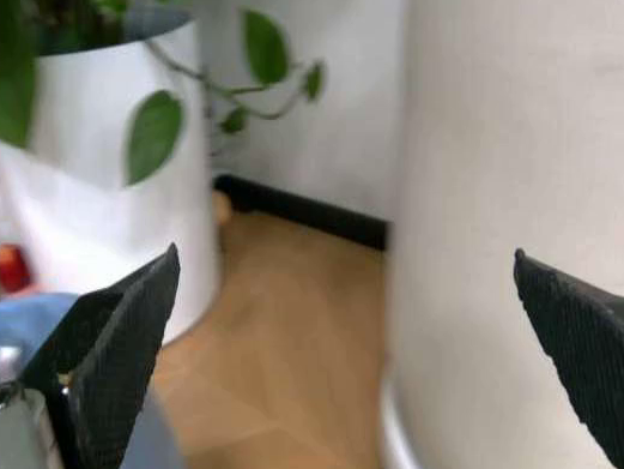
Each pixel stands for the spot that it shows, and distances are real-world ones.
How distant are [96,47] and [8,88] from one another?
0.578ft

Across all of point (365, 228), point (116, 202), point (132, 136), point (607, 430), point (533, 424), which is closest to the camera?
point (607, 430)

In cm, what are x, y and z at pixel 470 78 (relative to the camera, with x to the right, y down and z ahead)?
(10.5, -7.7, 26.1)

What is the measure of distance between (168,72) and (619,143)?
0.575 metres

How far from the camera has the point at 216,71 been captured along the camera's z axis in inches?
39.38

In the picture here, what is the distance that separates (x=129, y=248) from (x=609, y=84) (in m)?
0.642

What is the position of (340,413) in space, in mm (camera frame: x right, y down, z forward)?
(49, 224, 638)

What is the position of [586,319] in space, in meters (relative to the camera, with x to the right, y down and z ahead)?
(0.063, 0.015, 0.088)

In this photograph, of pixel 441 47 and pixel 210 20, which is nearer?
pixel 441 47

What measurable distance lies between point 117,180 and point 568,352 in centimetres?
62.2

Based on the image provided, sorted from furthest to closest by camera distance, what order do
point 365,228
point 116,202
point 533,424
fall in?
1. point 365,228
2. point 116,202
3. point 533,424

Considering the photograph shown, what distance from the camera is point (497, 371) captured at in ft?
0.952

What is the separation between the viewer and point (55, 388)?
0.069 m

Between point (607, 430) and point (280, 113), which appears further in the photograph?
point (280, 113)

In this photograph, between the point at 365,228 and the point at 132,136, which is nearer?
the point at 132,136

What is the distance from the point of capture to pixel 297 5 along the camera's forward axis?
33.41 inches

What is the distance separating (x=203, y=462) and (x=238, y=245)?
472 millimetres

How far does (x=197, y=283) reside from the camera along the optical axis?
772 millimetres

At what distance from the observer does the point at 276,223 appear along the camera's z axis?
104.9 cm

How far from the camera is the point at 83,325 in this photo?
3.28 inches

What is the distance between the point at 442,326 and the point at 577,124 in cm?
16.0

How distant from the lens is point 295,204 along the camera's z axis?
103.5 centimetres

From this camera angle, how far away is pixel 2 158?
1.909 feet
